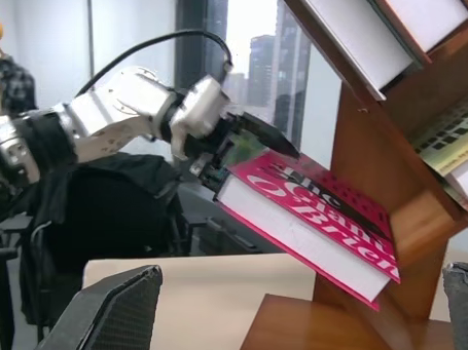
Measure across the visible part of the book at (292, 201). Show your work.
Physical span: about 16.3 cm
Opposite edges: (236, 164), (398, 271)
Span in pixels = sqrt((398 - 236)^2 + (271 - 164)^2) = 194 px
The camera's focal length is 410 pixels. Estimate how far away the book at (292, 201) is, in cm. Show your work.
Depth = focal length * physical span / span in pixels = 410 * 16.3 / 194 = 34.4 cm
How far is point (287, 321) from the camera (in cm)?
50.6
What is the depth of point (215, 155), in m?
0.405
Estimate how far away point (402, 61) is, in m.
0.271
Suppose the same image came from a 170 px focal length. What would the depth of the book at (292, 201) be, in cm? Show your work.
Depth = focal length * physical span / span in pixels = 170 * 16.3 / 194 = 14.3 cm
